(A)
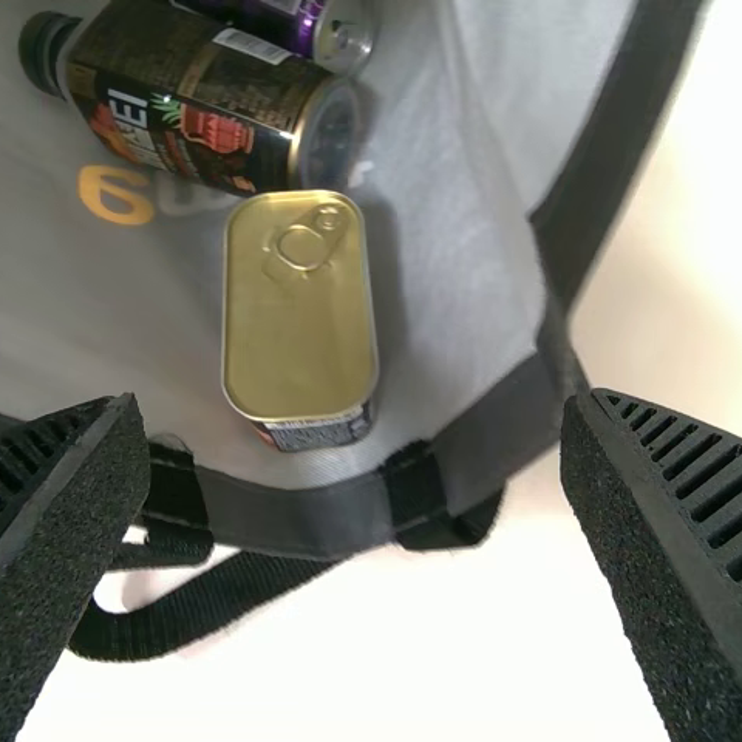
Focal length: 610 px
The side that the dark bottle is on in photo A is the left.
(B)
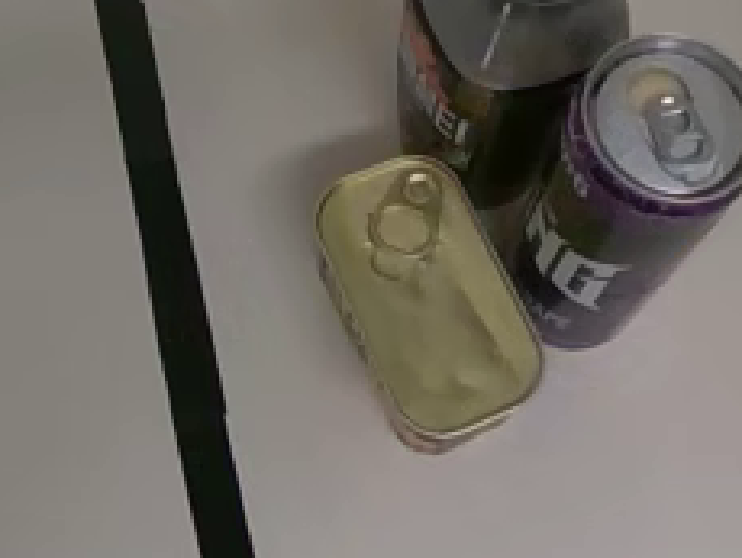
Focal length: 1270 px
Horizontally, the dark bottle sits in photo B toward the right.
